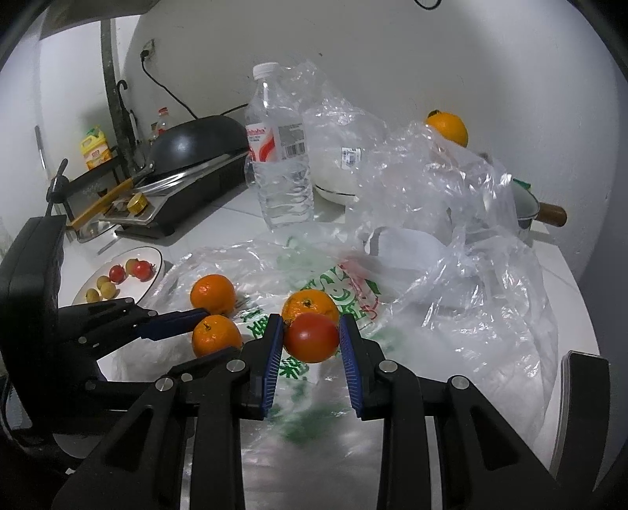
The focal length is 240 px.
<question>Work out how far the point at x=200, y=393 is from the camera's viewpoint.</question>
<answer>I'd say 6.6cm.</answer>
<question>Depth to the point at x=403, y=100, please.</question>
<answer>Somewhere near 42.7cm.</answer>
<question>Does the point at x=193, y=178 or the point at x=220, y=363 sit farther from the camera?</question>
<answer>The point at x=193, y=178 is deeper.</answer>
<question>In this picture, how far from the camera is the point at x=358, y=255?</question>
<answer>It's roughly 17.7cm from the lens.</answer>
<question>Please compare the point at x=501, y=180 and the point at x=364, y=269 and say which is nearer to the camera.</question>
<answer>That's the point at x=501, y=180.</answer>
